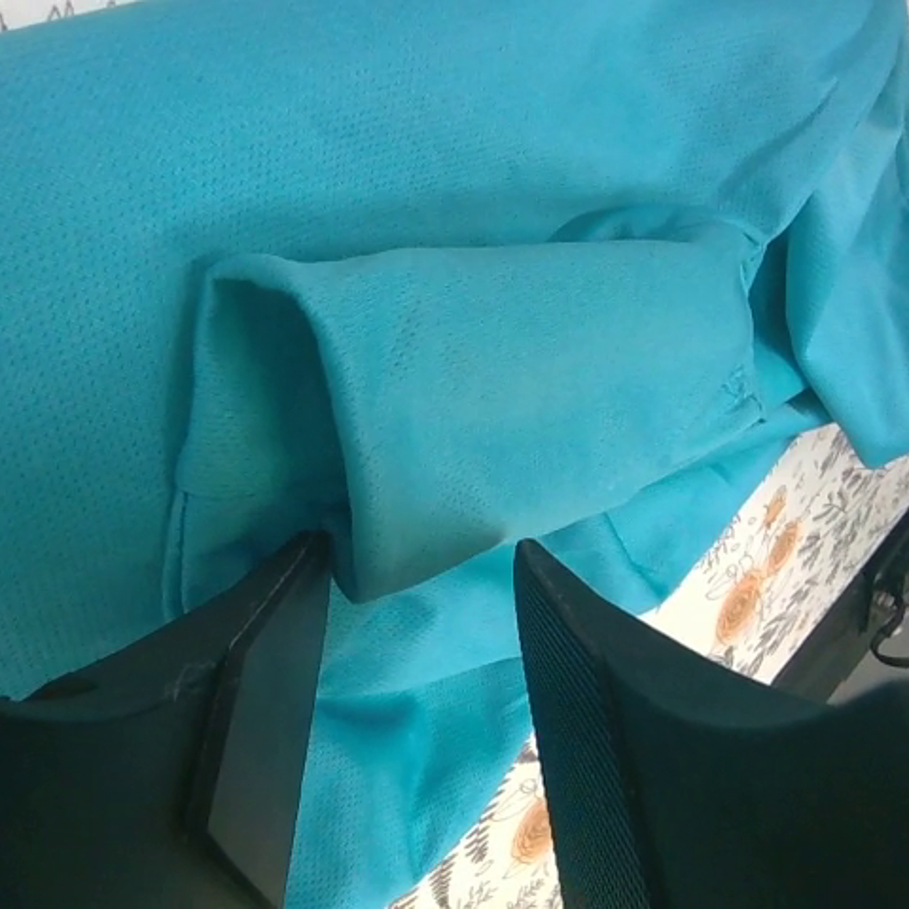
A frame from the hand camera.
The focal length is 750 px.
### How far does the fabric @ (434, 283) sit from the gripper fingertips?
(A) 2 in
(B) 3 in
A

